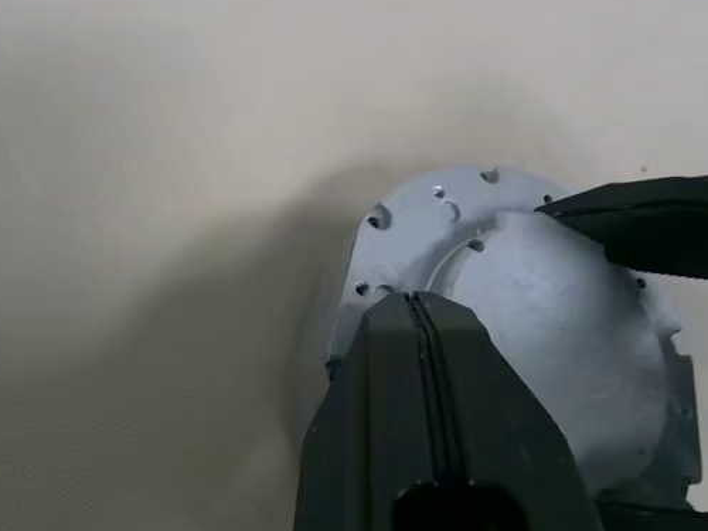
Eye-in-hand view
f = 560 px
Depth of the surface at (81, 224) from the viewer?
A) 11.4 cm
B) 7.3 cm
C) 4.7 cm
A)
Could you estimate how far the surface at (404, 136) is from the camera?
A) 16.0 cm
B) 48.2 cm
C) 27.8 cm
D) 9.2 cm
A)
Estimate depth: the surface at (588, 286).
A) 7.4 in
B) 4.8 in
B)
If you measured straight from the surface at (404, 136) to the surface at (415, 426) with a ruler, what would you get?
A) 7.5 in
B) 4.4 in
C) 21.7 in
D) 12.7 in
B)
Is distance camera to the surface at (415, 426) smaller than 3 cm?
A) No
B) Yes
A)
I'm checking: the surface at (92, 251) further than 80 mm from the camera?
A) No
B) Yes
B)
